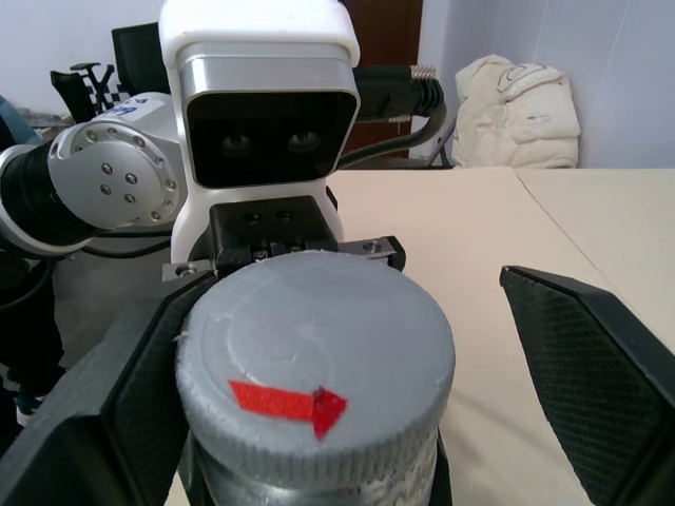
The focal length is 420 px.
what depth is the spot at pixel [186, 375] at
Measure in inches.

About 2.5 inches

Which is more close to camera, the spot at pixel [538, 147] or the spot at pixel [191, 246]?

The spot at pixel [191, 246]

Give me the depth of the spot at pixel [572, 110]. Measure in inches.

About 41.0 inches

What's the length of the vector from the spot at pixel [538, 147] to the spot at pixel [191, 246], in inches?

About 44.5 inches

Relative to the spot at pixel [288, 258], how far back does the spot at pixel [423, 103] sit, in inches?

About 1.5 inches

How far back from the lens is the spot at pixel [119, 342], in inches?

About 2.5 inches

